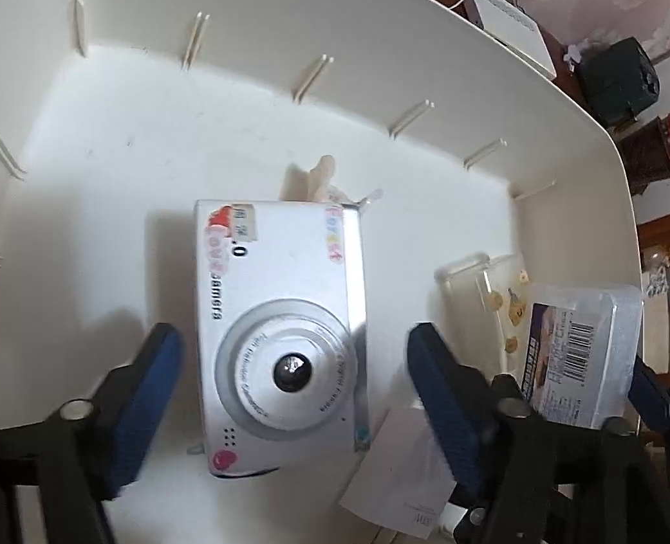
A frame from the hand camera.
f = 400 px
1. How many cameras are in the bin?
There is one camera in the bin.
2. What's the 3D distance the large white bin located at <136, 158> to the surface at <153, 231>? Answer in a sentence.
The surface at <153, 231> lies at a distance from the large white bin located at <136, 158> of about 0.032 m.
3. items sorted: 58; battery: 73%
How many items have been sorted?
58 items
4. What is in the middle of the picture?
It is a silver digital camera with stickers on it.
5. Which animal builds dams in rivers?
The beaver
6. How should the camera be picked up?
Gently by its sides, avoiding the lens.
